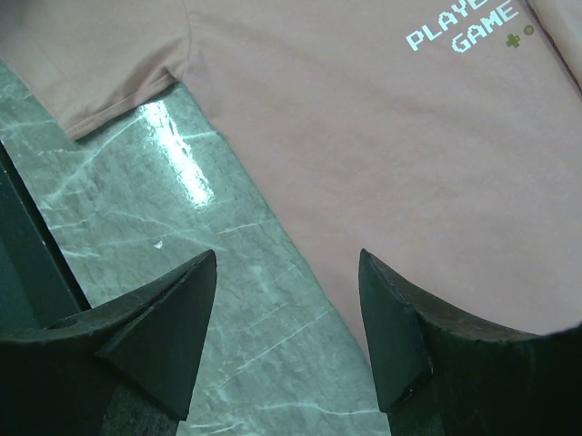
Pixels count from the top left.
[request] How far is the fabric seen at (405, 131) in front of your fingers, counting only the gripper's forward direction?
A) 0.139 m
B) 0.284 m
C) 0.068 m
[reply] A) 0.139 m
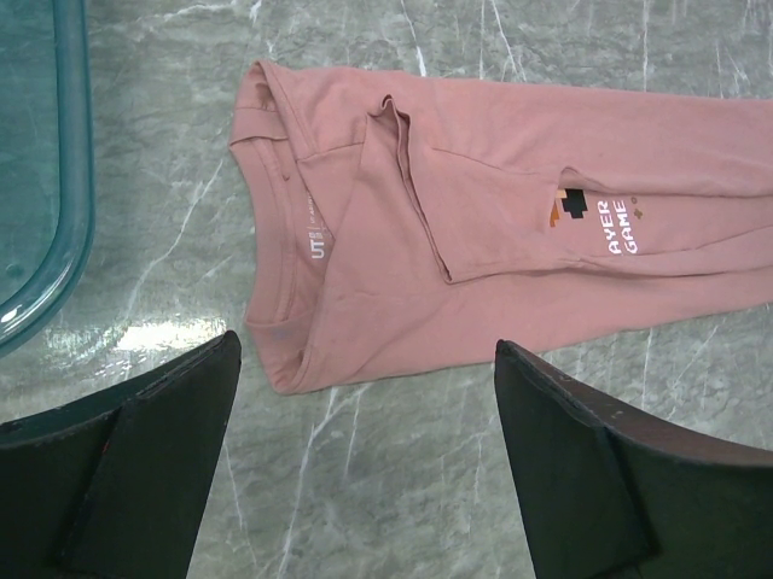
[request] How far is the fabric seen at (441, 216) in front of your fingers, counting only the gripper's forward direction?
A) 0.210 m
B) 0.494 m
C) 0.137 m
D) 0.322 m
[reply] A) 0.210 m
